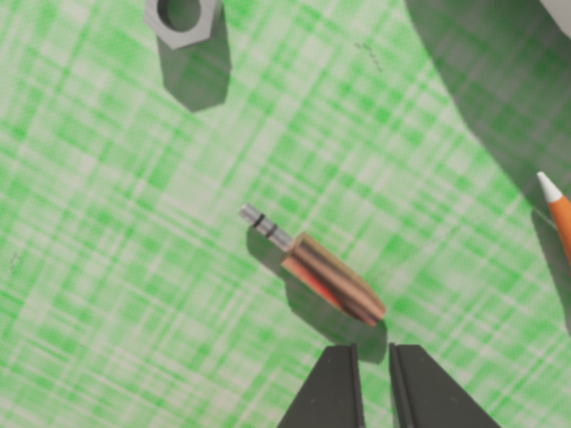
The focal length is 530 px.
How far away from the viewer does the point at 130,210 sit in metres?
0.119

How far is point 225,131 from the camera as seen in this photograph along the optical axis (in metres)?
0.112

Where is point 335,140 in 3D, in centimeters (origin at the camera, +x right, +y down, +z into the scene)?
(1.0, -1.6, 11.0)

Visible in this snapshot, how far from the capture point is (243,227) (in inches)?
4.65

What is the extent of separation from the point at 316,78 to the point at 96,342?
0.082m

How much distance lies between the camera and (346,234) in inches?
4.59

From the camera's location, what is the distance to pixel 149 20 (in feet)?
0.327

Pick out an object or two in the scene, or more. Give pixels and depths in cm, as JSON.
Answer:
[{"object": "plug", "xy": [320, 270], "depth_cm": 11.0}, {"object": "nut", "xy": [160, 4], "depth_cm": 10.1}]

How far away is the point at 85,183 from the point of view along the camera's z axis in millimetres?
118

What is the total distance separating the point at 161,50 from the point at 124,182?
0.097 feet

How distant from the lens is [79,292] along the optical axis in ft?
0.414

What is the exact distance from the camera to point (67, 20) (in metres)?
0.108

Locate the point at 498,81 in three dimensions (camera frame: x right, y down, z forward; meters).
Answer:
(0.043, -0.027, 0.104)

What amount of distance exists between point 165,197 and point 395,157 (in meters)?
0.051
